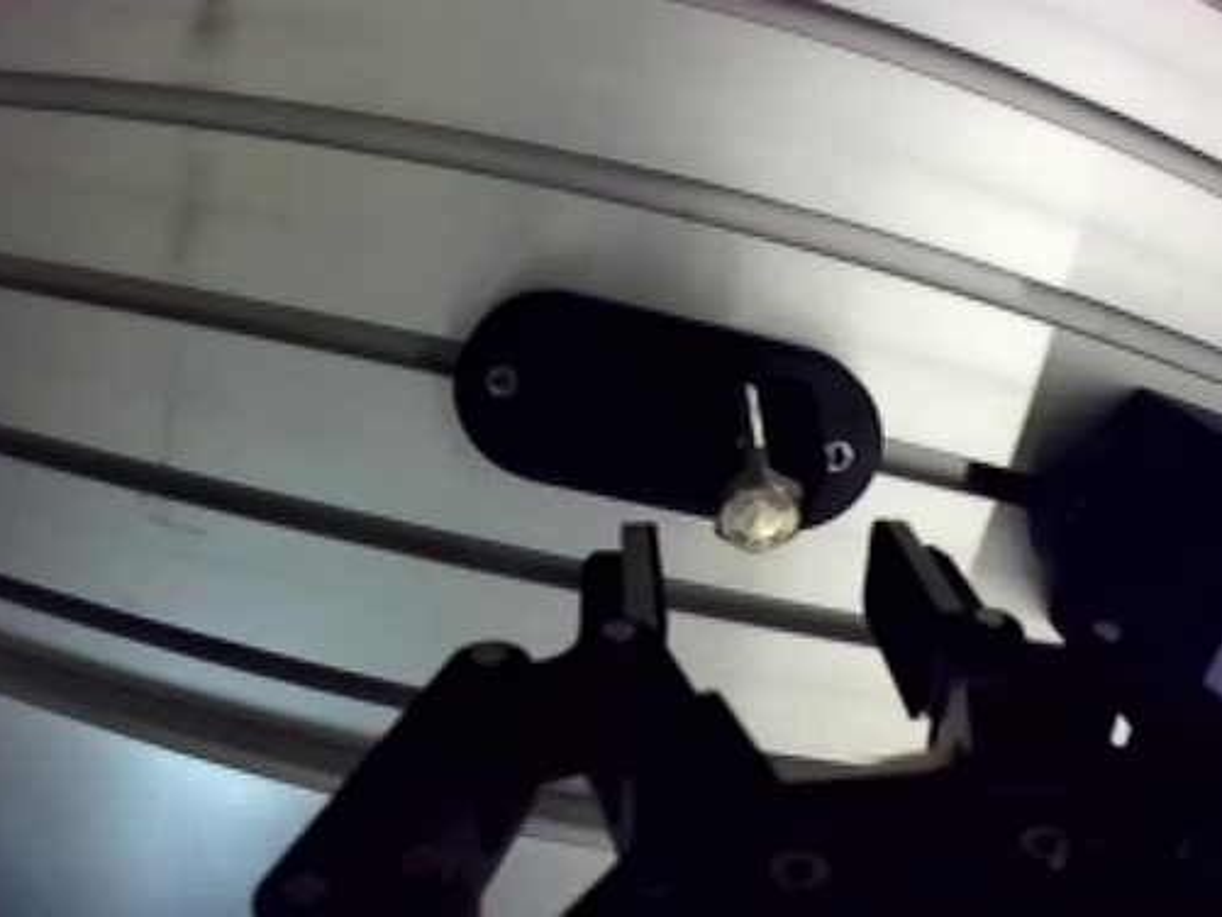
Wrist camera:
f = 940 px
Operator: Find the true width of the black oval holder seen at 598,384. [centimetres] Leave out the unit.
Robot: 4.4
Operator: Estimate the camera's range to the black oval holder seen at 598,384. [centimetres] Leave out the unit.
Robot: 21.5
